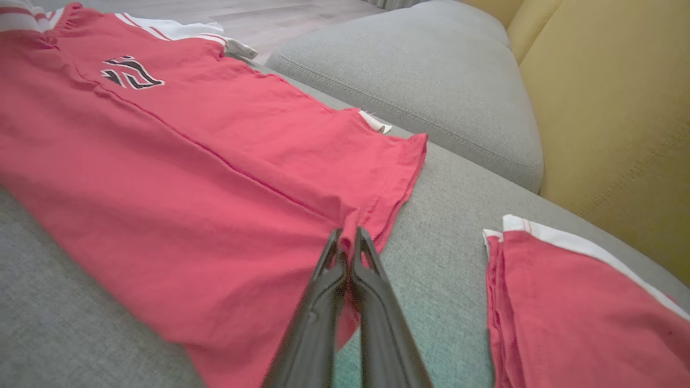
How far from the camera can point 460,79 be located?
1.734 feet

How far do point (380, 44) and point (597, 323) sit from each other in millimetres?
586

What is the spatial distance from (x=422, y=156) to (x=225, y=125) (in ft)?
0.546

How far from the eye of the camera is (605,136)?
0.384m

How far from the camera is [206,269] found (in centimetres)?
12.5

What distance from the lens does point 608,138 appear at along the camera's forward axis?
0.375 m

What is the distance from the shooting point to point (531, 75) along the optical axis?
873 mm

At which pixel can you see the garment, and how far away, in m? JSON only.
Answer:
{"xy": [178, 178], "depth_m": 0.154}

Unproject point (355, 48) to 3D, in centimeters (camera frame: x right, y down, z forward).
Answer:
(1.9, -32.0, 50.4)

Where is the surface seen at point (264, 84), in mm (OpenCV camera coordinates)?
(-81, -131, 265)

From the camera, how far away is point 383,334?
0.062 m

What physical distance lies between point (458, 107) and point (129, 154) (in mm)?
464

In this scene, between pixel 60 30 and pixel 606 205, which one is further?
pixel 606 205

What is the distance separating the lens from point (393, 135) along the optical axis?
0.848 feet

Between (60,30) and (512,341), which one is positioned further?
(60,30)

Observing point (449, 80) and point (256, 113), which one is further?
point (449, 80)

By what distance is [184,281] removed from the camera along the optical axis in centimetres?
12.0

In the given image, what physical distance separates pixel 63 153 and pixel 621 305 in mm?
316
